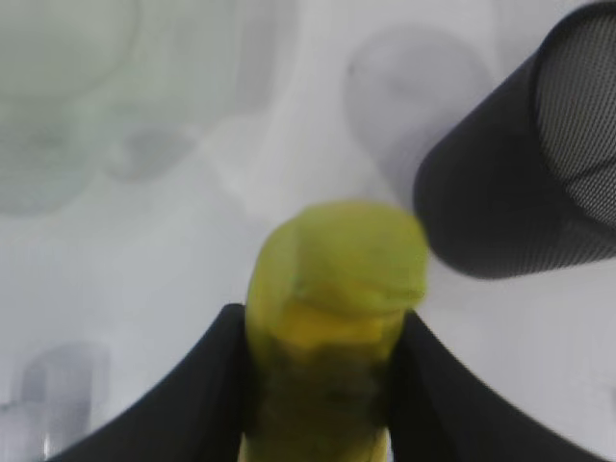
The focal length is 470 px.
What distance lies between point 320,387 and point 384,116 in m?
0.188

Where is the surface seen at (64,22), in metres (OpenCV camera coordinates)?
(-0.123, -0.097, 0.241)

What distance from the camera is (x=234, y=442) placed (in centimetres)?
9.8

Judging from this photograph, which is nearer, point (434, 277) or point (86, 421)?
point (86, 421)

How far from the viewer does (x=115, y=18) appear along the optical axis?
0.245 m

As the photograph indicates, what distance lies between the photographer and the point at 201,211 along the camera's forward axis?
0.763 feet

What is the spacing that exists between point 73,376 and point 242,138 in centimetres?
13.4

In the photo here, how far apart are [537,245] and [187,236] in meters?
0.153

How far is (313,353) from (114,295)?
155mm

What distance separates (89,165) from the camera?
0.229m

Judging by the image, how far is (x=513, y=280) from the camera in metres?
0.249

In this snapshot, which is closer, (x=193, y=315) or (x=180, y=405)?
(x=180, y=405)

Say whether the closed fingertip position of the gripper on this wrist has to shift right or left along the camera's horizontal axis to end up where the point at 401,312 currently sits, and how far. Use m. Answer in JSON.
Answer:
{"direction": "right", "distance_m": 0.018}

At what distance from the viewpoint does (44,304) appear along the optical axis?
0.214 metres

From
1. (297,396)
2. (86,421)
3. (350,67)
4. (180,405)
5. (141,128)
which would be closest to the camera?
(180,405)

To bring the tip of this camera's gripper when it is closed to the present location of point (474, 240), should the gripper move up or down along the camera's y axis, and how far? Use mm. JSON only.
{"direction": "up", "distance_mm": 21}

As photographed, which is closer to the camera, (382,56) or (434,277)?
(434,277)

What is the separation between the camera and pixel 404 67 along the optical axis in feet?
0.867

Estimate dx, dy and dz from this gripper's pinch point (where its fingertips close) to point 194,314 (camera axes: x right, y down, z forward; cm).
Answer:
(-5.5, 1.5, 10.2)

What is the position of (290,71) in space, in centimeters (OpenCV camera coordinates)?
(-1.0, -7.7, 25.4)

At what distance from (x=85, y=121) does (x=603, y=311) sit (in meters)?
0.283

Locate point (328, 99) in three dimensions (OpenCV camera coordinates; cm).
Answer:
(1.1, -6.2, 25.4)

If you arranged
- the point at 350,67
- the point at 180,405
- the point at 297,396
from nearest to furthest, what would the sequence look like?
the point at 180,405
the point at 297,396
the point at 350,67

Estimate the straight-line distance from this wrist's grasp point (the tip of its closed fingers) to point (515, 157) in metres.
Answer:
0.092

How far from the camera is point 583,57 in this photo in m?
0.173

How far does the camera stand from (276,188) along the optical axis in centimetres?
24.0

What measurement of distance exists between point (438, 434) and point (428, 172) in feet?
0.571
